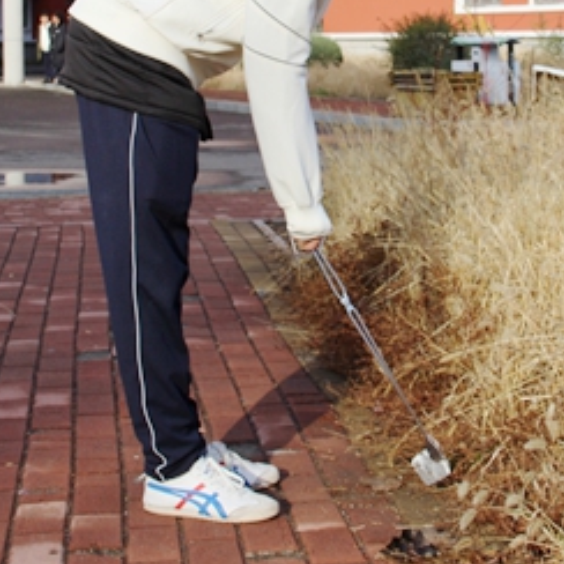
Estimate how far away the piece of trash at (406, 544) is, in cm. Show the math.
Edge pixels: (382, 549), (438, 549)
Physical size ≈ 13.4 cm
Apparent size = 438 - 382 = 56 px
Focal length ≈ 1340 px
Depth = focal length * physical size / apparent size = 1340 * 13.4 / 56 = 320.6 cm
